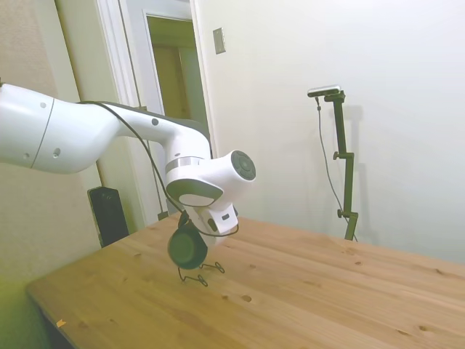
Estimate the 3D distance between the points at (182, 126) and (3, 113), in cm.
28.9
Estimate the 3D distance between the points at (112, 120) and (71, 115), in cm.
7.0
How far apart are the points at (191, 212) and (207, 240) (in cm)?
8.0
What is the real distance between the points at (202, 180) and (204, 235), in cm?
22.8
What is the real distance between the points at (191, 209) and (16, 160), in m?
0.40
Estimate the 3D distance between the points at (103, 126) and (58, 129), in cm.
6.7
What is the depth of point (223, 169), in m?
0.55
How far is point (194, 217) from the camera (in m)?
0.72
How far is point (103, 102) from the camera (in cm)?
48.5
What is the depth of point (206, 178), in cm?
53.9
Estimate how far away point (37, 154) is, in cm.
40.0
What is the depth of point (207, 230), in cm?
69.8
